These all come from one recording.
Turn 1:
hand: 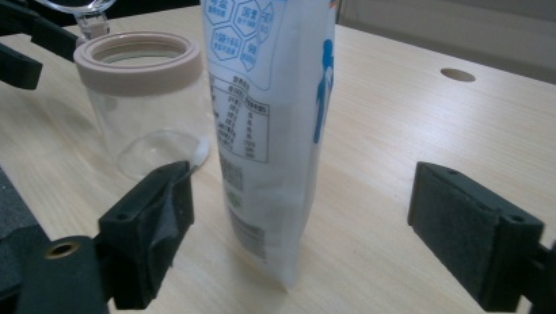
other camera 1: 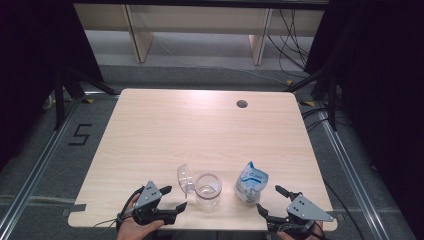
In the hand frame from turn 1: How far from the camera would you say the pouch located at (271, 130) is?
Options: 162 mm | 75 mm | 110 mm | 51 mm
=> 110 mm
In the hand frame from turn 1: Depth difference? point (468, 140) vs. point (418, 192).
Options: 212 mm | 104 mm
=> 212 mm
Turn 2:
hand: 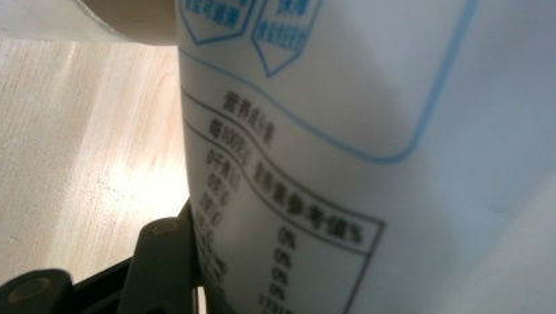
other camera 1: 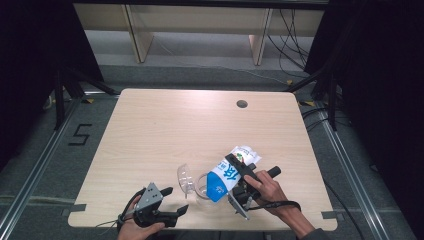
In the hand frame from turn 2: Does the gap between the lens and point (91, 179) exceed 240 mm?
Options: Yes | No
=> No
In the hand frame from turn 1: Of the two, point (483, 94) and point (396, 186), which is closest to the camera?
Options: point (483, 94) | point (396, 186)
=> point (396, 186)
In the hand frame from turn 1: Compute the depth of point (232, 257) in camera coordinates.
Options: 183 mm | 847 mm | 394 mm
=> 183 mm
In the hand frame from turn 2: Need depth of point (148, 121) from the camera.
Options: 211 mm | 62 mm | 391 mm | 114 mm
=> 211 mm
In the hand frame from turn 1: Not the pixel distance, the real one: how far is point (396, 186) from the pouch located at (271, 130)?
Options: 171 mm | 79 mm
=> 171 mm
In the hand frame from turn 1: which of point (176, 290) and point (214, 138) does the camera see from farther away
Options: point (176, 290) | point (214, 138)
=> point (214, 138)
